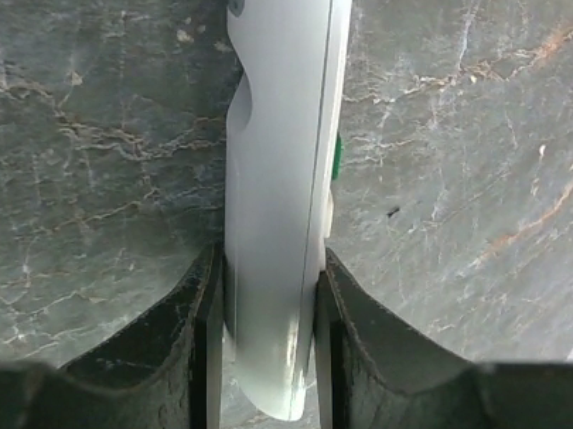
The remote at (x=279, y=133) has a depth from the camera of 10.9 centimeters.
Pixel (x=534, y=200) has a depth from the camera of 28.2 centimeters.
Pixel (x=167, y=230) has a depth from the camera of 14.1 centimeters.
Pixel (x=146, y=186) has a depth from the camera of 13.1 centimeters.
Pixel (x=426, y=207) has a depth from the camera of 21.8 centimeters.
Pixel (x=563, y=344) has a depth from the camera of 45.7 centimeters.
